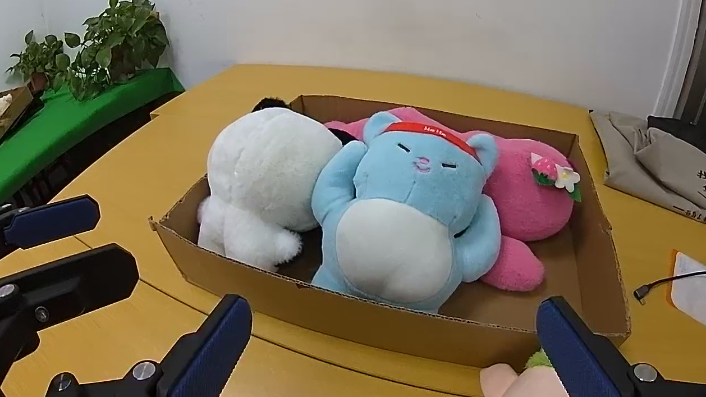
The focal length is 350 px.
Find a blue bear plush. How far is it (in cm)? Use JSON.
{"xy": [403, 210], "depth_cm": 26.4}
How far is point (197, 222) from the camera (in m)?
0.354
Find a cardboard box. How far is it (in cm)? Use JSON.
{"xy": [587, 269], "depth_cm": 33.9}
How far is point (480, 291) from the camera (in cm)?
34.8
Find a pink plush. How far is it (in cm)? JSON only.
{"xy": [533, 210], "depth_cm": 35.6}
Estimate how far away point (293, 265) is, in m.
0.365
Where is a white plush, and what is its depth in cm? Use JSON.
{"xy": [265, 162], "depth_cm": 31.2}
